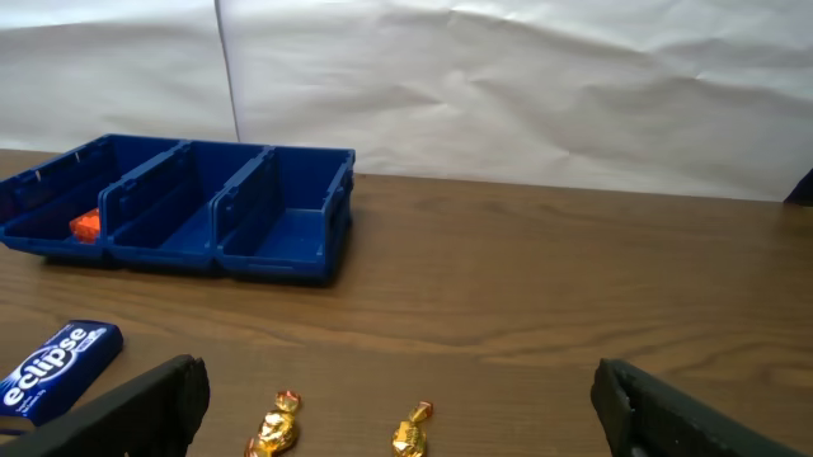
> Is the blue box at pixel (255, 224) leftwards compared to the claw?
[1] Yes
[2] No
1
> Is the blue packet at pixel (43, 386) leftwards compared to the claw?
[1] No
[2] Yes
2
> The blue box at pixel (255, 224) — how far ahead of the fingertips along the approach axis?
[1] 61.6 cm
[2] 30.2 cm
2
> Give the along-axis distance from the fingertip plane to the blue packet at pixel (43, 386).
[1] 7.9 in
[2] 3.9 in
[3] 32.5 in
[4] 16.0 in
2
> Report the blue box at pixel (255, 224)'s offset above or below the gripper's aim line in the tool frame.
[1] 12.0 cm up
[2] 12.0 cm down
2
